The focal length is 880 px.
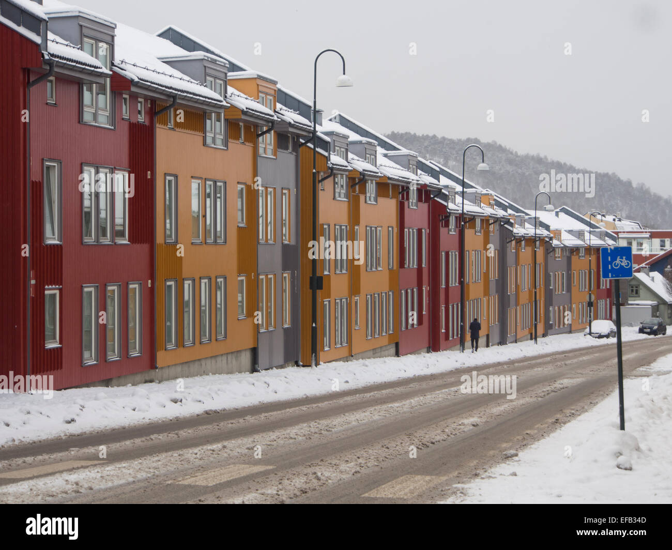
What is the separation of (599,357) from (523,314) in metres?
32.2

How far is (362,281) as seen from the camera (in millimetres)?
41438

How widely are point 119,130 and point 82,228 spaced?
9.79ft

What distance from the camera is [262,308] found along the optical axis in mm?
31156

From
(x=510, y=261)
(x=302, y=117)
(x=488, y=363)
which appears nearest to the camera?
(x=302, y=117)

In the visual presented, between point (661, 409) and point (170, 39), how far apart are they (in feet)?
79.7

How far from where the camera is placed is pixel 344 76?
28.5 m

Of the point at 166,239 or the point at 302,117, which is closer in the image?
the point at 166,239

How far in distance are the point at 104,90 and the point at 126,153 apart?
171 centimetres

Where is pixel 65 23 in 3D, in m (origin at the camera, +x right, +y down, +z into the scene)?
(-6.41, -5.96, 20.91)

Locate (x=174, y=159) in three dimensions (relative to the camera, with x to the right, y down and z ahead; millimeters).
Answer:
(-4570, -3264, 25031)

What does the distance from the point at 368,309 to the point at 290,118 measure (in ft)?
41.5

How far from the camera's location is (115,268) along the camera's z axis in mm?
22172

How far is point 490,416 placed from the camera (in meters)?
19.1

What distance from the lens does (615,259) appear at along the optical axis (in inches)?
574

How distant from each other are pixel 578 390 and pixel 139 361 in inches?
494

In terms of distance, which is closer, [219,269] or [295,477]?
[295,477]

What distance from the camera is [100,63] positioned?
20547 mm

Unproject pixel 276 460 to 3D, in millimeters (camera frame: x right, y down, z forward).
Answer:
(-870, 2731, 12961)

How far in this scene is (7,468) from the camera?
11.9m

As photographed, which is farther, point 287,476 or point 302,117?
point 302,117

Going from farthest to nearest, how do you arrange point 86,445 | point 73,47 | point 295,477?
point 73,47, point 86,445, point 295,477
